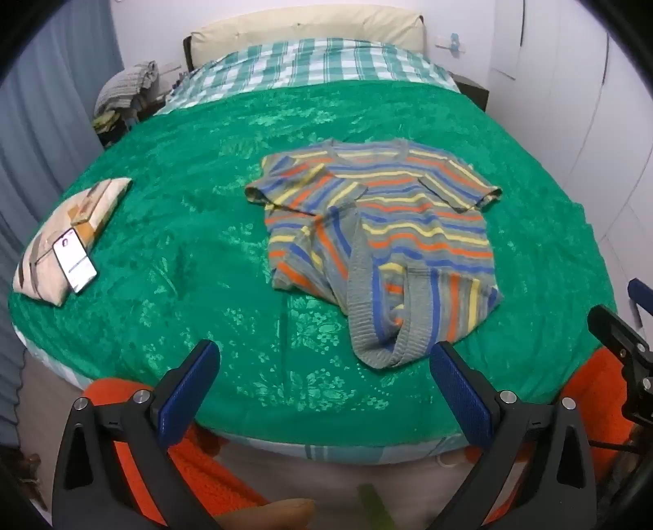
Looking at this photo, what's the depth of the point at (x=423, y=303)? No need to be exact. 271 millimeters
Quick one: how much further out is the point at (x=315, y=113) than the point at (x=281, y=371)? No need to be exact. 374 millimeters
What's the depth to the point at (x=325, y=447)? No need to be exact. 228 millimeters
Range to the point at (x=196, y=86)? No need to be exact. 1162 millimeters
Depth estimate for the point at (x=351, y=66), please. No need to be exact. 1003 millimeters
How far are the point at (x=315, y=113) and the point at (x=423, y=303) from each other? No need to be exact. 628 millimeters
Where along the depth axis is the point at (x=237, y=90), counting from the camera? No need to be exact. 1004 millimeters
